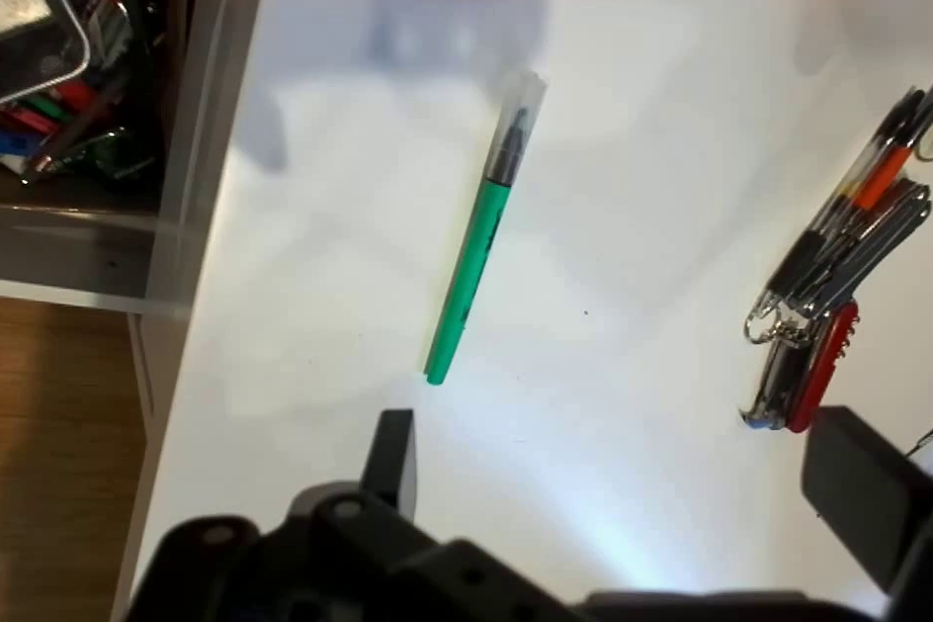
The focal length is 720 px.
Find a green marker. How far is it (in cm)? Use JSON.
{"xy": [520, 109], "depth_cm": 30.2}
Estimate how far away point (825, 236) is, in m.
0.40
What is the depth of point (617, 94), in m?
0.32
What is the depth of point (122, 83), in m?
0.51
